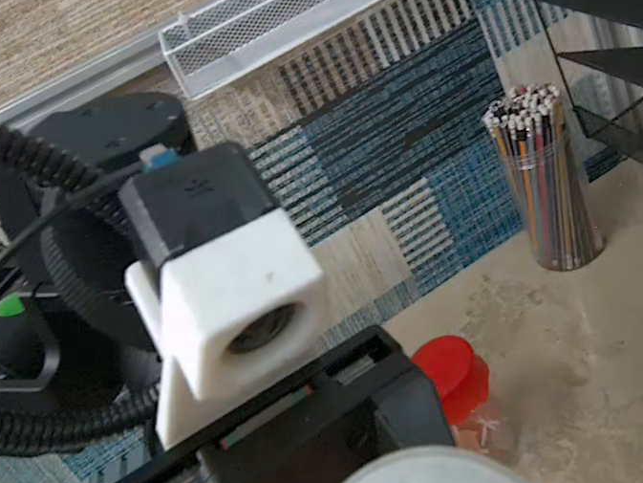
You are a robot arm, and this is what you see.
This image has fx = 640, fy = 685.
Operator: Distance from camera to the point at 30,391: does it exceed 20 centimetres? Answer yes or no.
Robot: yes
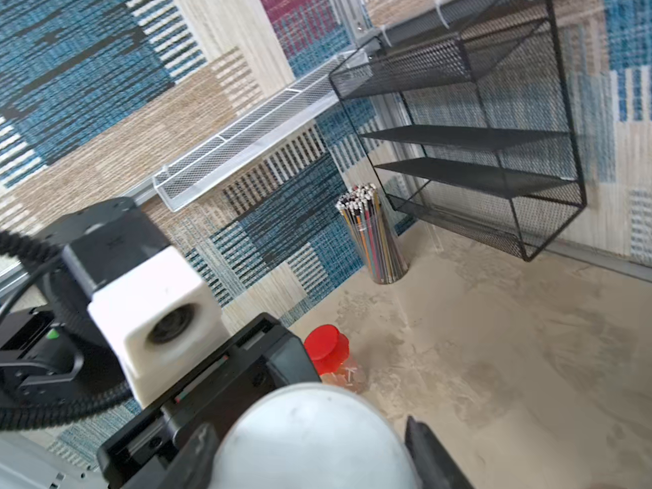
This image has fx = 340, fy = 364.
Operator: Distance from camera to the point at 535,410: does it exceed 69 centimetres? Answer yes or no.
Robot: no
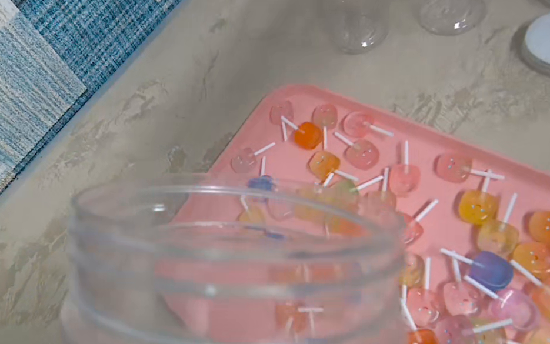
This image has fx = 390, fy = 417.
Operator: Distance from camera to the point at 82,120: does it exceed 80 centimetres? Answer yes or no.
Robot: no
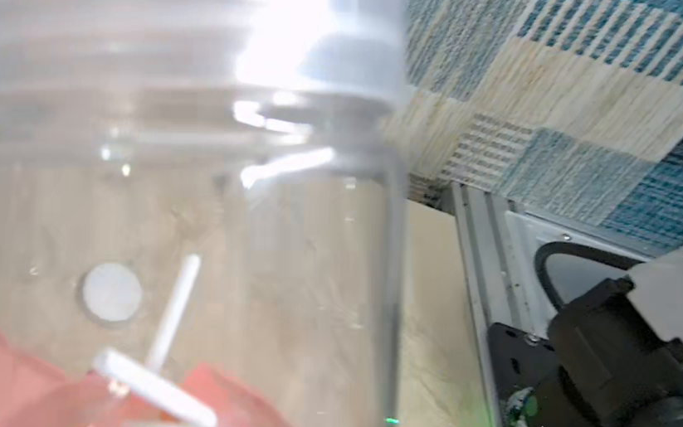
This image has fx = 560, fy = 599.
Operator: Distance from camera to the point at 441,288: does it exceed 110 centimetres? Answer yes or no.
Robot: no
